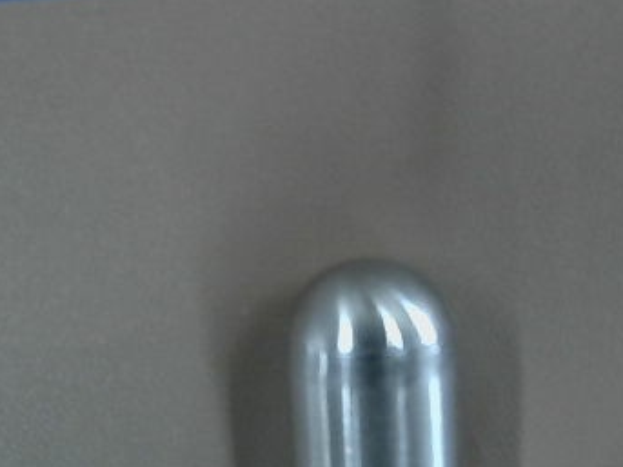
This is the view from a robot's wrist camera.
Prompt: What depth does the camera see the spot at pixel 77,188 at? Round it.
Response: 13 cm

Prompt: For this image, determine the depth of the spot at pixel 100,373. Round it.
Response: 14 cm

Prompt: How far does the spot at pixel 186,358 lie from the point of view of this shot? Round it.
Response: 14 cm

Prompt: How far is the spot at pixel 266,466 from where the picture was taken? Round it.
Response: 14 cm

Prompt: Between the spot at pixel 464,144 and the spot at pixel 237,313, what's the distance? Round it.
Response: 4 cm

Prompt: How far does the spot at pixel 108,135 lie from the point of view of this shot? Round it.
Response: 13 cm

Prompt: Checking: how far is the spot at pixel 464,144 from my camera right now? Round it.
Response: 13 cm

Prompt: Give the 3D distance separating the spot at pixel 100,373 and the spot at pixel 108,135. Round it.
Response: 4 cm

